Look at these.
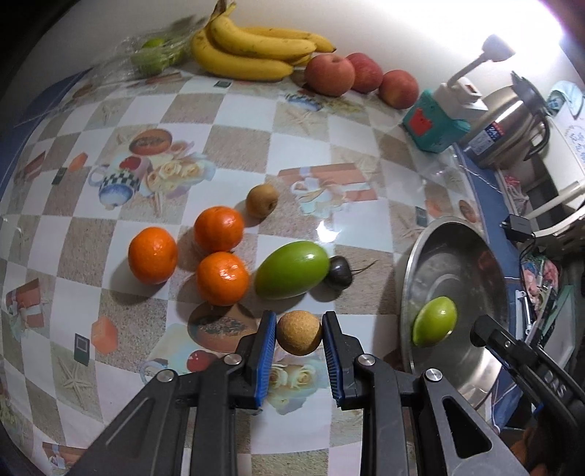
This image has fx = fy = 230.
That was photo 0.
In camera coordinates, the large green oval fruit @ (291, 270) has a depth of fifteen centimetres.
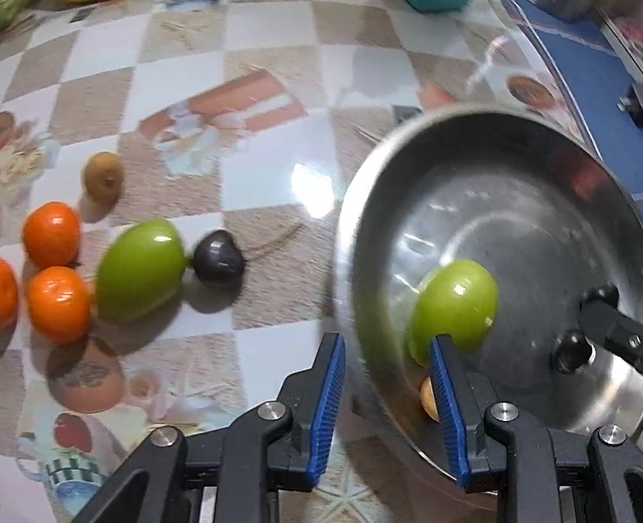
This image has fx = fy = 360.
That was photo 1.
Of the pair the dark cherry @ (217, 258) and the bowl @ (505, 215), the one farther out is the bowl.
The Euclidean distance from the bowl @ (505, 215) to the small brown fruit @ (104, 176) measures twenty-four centimetres.
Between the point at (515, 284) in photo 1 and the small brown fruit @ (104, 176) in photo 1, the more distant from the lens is the point at (515, 284) in photo 1.
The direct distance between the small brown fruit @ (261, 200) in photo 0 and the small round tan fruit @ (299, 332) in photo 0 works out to eleven centimetres.
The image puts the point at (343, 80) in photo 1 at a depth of twenty-two centimetres.
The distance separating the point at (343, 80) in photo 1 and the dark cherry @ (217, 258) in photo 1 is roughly fifteen centimetres.
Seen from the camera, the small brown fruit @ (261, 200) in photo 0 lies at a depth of seventeen centimetres.
